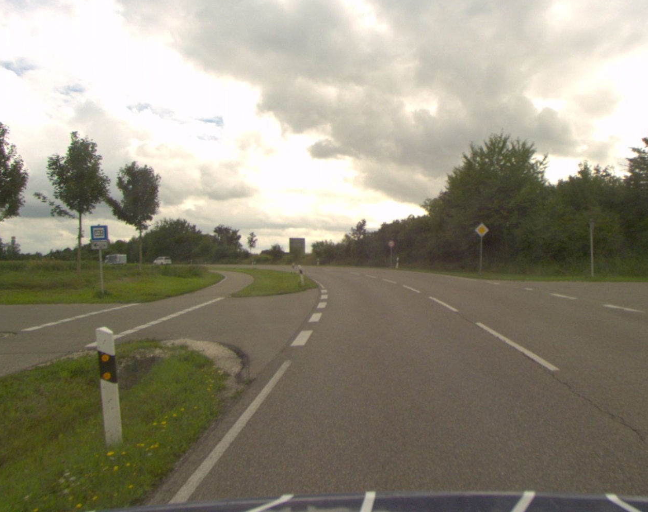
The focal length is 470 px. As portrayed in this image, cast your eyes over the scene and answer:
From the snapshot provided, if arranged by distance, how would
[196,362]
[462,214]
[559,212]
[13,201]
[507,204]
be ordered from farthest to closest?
[462,214]
[507,204]
[559,212]
[13,201]
[196,362]

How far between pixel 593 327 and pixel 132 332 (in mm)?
10320

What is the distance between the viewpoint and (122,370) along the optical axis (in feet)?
26.6

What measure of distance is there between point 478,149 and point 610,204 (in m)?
10.1

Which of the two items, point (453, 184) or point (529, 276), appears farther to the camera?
point (453, 184)

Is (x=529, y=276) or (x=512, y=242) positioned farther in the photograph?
(x=512, y=242)

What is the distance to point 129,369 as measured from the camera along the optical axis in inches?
320

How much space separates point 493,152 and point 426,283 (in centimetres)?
1435

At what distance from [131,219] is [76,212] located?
23.5 ft

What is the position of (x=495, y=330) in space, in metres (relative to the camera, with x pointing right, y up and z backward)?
(3.46, -1.50, -9.06)

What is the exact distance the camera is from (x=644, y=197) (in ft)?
78.4

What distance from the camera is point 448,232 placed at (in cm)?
3478

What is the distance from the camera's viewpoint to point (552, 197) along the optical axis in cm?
2948

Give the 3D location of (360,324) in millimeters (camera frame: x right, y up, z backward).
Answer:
(942, -1637, -11241)

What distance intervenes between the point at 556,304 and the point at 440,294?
16.7 feet

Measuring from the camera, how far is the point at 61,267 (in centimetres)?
2792

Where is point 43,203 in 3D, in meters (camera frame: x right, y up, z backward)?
(-12.42, 2.32, -22.62)

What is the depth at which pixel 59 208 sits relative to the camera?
74.3ft

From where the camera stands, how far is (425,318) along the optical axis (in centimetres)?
1120

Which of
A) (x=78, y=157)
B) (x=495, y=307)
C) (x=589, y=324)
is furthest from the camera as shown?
(x=78, y=157)

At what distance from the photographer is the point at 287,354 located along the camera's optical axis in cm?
825

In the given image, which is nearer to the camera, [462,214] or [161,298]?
[161,298]

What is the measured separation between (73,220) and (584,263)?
2561cm
